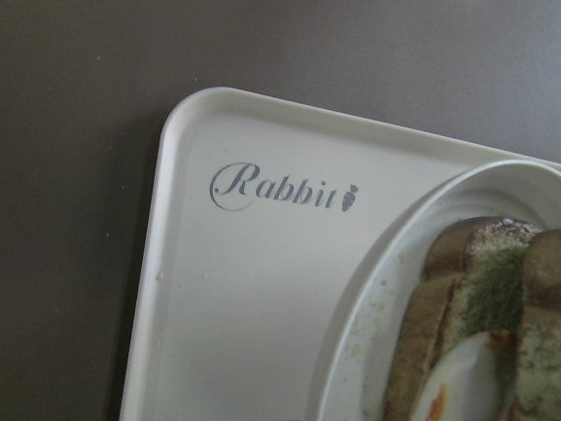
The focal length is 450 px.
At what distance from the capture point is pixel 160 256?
8.52 inches

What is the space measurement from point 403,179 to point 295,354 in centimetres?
11.5

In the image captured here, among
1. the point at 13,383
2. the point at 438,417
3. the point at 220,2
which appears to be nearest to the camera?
the point at 438,417

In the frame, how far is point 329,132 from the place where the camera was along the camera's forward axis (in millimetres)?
253

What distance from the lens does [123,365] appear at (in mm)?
206

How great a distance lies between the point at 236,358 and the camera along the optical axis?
21.9 cm

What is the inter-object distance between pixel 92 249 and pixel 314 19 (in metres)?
0.178

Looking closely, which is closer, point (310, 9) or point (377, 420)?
point (377, 420)

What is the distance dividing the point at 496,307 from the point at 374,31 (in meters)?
0.185

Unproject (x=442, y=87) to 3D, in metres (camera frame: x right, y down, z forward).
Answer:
(0.101, -0.077, 0.283)

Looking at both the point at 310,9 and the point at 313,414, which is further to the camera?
the point at 310,9

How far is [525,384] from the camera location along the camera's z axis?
0.140 meters

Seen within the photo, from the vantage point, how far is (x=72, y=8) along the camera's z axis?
0.226 metres

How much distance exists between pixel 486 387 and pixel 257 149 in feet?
0.495

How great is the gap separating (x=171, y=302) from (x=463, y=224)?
0.134m

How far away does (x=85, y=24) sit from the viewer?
0.744ft

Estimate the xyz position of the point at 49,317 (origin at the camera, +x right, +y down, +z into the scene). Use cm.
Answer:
(-10.3, 4.8, 20.1)

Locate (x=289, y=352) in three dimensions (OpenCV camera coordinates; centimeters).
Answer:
(0.4, 7.1, 22.7)

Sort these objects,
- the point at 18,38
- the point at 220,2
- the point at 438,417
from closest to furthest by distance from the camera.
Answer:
1. the point at 438,417
2. the point at 18,38
3. the point at 220,2

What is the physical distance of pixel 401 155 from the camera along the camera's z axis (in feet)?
0.870

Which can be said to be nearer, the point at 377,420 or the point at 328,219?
the point at 377,420

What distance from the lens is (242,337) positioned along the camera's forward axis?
222 mm

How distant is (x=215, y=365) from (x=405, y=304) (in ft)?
0.321
